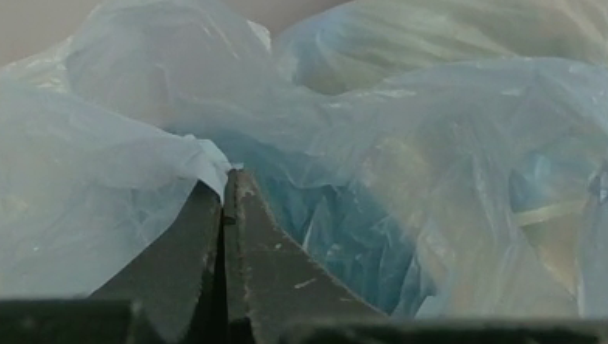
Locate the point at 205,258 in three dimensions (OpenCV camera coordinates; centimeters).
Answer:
(-1.4, 1.2, 9.5)

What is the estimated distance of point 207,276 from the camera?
3.50 inches

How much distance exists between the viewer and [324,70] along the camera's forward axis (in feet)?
1.799

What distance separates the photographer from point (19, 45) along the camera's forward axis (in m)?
0.583

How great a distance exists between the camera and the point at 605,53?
44.9 cm

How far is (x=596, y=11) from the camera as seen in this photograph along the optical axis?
47.3cm

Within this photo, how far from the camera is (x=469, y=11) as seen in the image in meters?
0.516

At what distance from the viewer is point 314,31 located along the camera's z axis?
567mm

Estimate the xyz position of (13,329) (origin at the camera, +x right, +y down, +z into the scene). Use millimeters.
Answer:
(-14, 8, 33)

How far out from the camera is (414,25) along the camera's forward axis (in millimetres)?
527

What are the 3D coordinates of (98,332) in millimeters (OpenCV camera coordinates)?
(-10, 8, 33)

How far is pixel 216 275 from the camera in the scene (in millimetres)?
96
